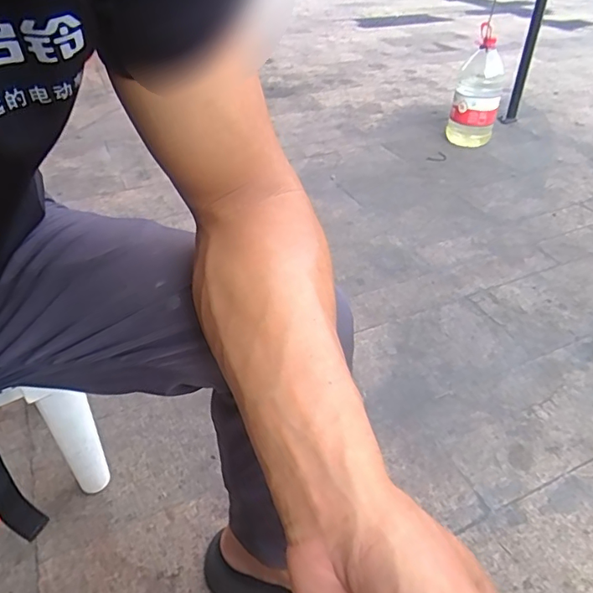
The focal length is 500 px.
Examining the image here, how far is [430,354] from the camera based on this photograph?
0.974m

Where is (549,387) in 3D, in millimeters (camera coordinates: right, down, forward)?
(463, 166, 920)

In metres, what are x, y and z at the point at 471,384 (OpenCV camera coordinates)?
(0.321, 0.161, 0.921)

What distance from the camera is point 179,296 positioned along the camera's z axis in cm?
37.5

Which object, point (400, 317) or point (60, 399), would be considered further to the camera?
point (400, 317)

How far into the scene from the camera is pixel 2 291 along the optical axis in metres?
0.423

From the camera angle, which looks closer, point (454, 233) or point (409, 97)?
point (454, 233)

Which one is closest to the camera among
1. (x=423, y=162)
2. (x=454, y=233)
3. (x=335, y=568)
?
(x=335, y=568)

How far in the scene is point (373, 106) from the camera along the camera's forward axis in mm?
1986

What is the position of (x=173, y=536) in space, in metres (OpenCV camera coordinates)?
(-0.169, 0.329, 0.689)

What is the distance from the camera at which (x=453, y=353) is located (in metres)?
0.970

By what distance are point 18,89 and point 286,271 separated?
6.34 inches

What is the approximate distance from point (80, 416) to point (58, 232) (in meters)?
0.286

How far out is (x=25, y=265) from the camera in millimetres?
426

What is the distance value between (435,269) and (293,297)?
0.956 meters

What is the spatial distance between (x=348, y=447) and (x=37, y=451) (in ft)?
2.309

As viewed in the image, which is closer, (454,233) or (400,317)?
(400,317)

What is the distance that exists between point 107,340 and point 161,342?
0.159ft

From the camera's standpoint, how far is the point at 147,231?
0.423 meters

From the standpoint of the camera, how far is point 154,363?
0.389 metres

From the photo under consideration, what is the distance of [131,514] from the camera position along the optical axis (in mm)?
708

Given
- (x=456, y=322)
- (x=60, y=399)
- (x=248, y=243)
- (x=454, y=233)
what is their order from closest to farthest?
(x=248, y=243) < (x=60, y=399) < (x=456, y=322) < (x=454, y=233)

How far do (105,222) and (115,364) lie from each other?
5.23 inches
